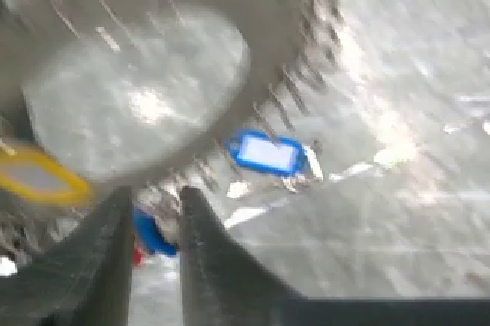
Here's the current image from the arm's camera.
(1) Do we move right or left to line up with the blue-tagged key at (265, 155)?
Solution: right
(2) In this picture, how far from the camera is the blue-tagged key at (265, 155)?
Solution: about 13.7 inches
